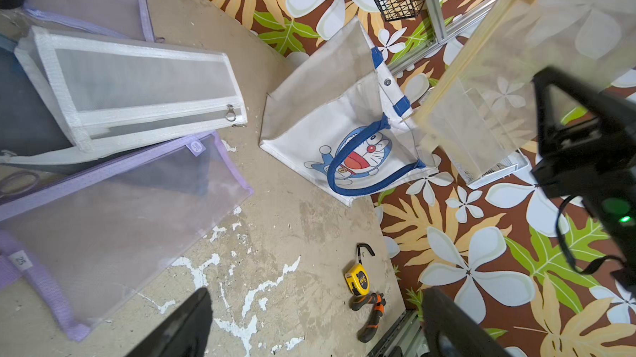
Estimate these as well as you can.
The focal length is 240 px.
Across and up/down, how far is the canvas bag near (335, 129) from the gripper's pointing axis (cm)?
right by 3.0 / down by 4.6
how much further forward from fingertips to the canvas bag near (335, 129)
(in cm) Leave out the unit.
34.3
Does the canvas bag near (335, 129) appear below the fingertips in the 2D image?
no
